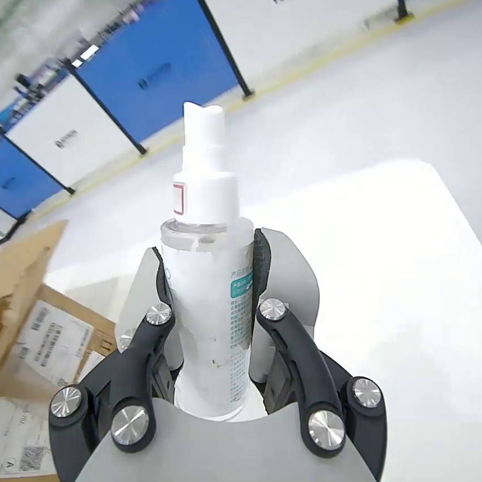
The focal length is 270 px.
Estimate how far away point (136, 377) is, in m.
0.066
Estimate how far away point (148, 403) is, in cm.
6.2
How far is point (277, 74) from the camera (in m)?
2.547
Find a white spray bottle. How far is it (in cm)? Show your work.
Location: (207, 248)
Opposite edges: (163, 261), (252, 261)
Apparent span = 252 − 163 = 89 px
Actual span ≈ 3.3 cm
Distance = focal length × actual span / apparent span = 270 × 3.3 / 89 = 10.0 cm
